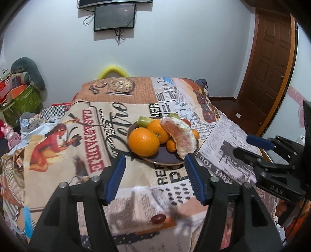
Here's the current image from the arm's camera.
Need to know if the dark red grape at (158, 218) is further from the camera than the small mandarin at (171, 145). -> no
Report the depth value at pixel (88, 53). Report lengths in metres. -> 0.912 m, roughly.
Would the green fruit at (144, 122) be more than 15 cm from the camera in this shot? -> yes
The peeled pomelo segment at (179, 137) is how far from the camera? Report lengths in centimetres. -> The peeled pomelo segment at (179, 137) sits about 25.9 cm away.
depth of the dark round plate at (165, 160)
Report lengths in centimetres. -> Roughly 26.3 cm from the viewpoint.
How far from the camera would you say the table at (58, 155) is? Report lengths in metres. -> Roughly 0.219 m from the viewpoint.
